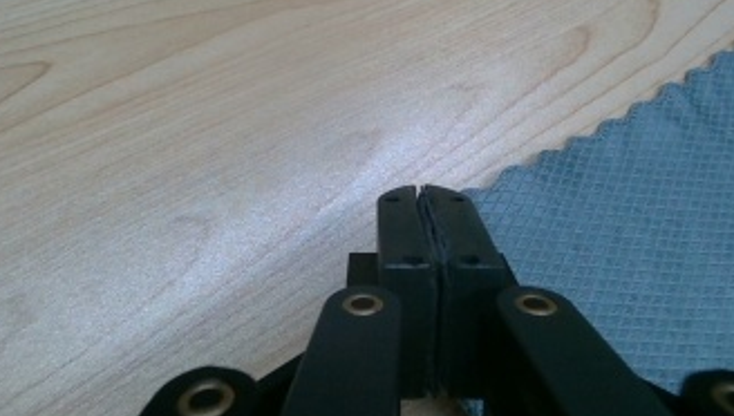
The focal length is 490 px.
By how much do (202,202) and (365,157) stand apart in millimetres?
44

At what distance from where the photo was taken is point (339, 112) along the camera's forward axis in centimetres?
13.7

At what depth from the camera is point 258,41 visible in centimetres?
14.4

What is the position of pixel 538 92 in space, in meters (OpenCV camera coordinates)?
(0.052, -0.035, 0.147)

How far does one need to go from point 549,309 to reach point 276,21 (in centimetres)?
11.9

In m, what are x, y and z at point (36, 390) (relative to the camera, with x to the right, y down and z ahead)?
(-0.070, 0.038, 0.103)

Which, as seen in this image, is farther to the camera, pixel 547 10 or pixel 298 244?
pixel 547 10

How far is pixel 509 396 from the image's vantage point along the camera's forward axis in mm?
67

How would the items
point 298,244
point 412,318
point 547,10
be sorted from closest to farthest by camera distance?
point 412,318
point 298,244
point 547,10

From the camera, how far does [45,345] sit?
10.7 cm

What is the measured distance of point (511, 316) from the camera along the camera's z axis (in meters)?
0.067

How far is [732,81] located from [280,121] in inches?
5.73

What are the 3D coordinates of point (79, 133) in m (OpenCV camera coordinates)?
(-0.075, -0.020, 0.127)

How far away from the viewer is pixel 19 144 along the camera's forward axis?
0.406 feet

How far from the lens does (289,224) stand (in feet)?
0.403

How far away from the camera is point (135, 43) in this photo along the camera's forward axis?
0.457 ft

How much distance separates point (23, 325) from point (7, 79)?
0.068 meters

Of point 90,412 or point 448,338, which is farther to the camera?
point 90,412

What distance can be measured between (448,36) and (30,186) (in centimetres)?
12.3

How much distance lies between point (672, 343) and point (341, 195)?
8.2 centimetres

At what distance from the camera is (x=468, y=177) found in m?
0.132

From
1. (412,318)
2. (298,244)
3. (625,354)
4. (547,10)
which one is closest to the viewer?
(412,318)
